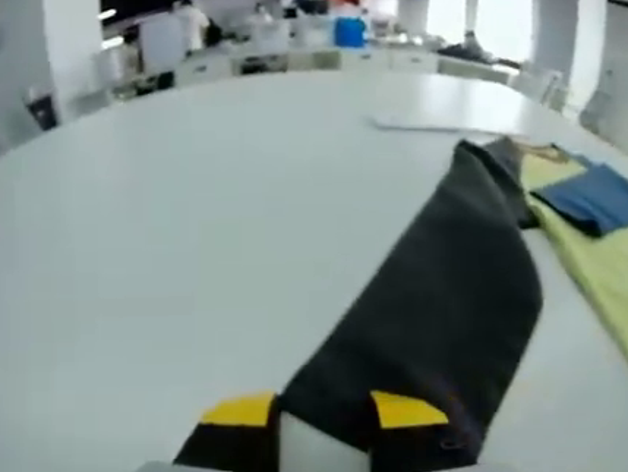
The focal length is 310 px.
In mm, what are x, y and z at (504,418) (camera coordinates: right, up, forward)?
(86, -80, 103)

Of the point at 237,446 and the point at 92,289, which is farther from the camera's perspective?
the point at 92,289

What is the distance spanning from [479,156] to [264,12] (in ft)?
19.314

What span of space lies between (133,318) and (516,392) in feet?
0.688

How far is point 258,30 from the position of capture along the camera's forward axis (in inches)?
68.84

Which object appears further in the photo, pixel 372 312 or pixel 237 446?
pixel 372 312

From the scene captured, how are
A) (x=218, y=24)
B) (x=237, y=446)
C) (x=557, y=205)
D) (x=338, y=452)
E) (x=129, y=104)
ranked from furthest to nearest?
(x=218, y=24) → (x=129, y=104) → (x=557, y=205) → (x=338, y=452) → (x=237, y=446)

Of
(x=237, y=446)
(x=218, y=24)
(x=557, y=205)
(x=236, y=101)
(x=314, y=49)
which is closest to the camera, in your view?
(x=237, y=446)

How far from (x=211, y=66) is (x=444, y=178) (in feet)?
6.630

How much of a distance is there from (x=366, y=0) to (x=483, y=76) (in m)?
3.840

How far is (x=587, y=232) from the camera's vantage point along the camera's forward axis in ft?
0.668

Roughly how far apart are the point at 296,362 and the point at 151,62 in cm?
222.8

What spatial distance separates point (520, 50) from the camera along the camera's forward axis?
3.445 meters

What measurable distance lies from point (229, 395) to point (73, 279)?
0.536 feet

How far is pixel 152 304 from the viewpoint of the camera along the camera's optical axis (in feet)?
0.542

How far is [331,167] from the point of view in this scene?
0.971 feet

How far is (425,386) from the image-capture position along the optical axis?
0.382ft

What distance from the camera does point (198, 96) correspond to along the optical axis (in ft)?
2.178

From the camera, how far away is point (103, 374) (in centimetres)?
12.6

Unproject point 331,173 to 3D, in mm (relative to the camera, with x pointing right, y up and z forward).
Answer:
(16, 58, 285)

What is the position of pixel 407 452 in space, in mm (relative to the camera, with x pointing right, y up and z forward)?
(26, -59, 68)

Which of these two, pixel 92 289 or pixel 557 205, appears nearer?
pixel 92 289

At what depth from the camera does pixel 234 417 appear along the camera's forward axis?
0.090 meters
